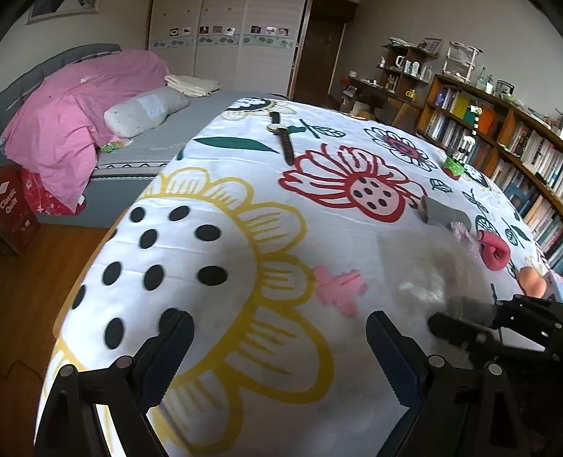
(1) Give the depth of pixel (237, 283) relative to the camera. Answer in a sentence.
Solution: In this image, the depth of pixel (237, 283) is roughly 14.6 cm.
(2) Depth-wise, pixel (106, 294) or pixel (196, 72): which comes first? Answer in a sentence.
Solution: Looking at pixel (106, 294) and pixel (196, 72), what sits nearer the lens is pixel (106, 294).
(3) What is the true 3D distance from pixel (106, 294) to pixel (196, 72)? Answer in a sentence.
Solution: The distance from pixel (106, 294) to pixel (196, 72) is 372.4 cm.
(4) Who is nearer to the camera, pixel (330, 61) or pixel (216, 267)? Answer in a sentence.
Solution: Comparing how far pixel (330, 61) and pixel (216, 267) are from the camera, the nearer is pixel (216, 267).
